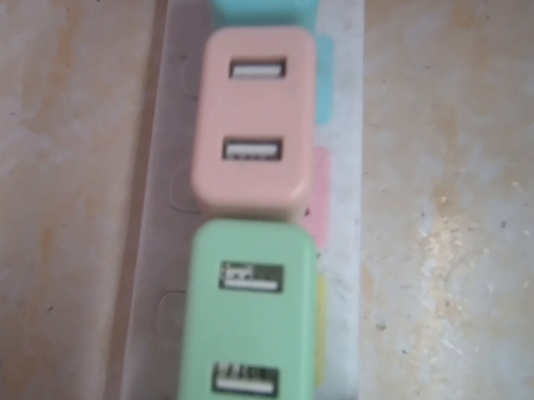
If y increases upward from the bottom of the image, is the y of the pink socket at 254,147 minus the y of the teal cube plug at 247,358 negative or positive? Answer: positive
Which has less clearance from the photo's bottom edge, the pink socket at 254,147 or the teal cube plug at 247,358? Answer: the teal cube plug
